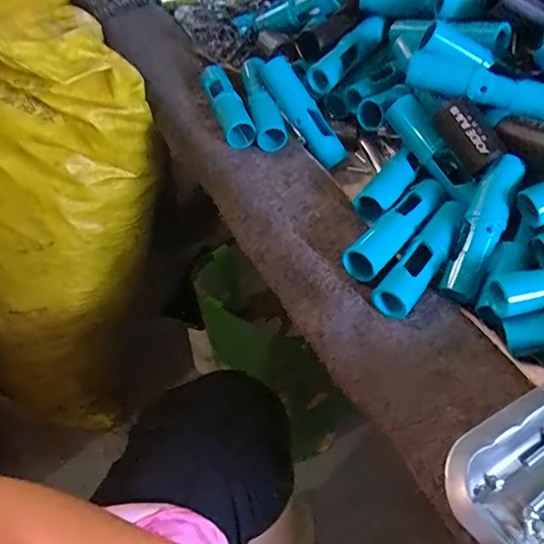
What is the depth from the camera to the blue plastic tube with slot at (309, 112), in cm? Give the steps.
Edge pixels: (268, 61), (337, 165)
Physical size across the line of sight ≈ 12.4 cm
Apparent size = √((337 − 268)² + (165 − 61)²) = 125 px
Focal length ≈ 510 px
Distance from the camera = focal length × physical size ÷ apparent size = 510 × 12.4 ÷ 125 = 50.6 cm
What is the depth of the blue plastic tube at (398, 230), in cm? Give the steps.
Edge pixels: (439, 184), (349, 274)
Physical size across the line of sight ≈ 10.4 cm
Apparent size = √((439 − 349)² + (274 − 184)²) = 127 px
Distance from the camera = focal length × physical size ÷ apparent size = 510 × 10.4 ÷ 127 = 41.8 cm
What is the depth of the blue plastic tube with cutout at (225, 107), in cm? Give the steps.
Edge pixels: (211, 65), (247, 147)
Physical size across the line of sight ≈ 9.4 cm
Apparent size = √((247 − 211)² + (147 − 65)²) = 90 px
Distance from the camera = focal length × physical size ÷ apparent size = 510 × 9.4 ÷ 90 = 53.3 cm
